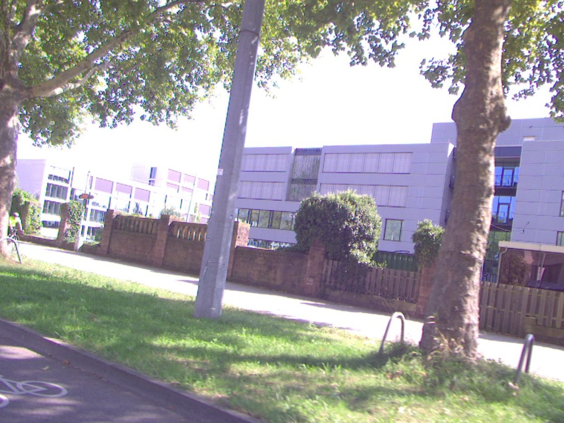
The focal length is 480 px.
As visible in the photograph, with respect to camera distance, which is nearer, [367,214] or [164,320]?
[164,320]

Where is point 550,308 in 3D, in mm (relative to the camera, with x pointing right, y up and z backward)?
(7607, -2614, -12749)

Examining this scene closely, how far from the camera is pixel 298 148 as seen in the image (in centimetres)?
6640

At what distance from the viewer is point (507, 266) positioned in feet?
48.8

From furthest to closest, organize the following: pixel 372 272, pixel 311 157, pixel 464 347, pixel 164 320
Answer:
pixel 311 157 > pixel 372 272 > pixel 164 320 > pixel 464 347

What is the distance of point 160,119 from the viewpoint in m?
23.4

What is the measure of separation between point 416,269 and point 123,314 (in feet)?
43.2

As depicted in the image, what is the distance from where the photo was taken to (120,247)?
87.5 feet

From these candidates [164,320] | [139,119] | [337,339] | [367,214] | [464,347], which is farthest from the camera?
[139,119]

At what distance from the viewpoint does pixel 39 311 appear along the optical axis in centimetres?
731

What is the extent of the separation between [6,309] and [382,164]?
52.0 meters

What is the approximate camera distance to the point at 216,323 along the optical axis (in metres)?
8.98

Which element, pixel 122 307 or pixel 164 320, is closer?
pixel 164 320

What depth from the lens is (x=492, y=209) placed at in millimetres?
6384

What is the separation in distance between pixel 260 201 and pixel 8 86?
173 ft

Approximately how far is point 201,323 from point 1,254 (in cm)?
913

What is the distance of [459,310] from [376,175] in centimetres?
5174

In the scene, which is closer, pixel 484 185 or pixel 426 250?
pixel 484 185

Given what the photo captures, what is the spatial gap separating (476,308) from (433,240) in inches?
368

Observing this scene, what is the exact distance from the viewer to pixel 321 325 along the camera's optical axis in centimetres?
1100

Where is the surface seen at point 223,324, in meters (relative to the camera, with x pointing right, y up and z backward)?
(-1.06, -1.99, -8.95)

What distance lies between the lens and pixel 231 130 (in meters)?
9.77

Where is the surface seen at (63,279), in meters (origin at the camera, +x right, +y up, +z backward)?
(-5.25, -1.62, -12.49)
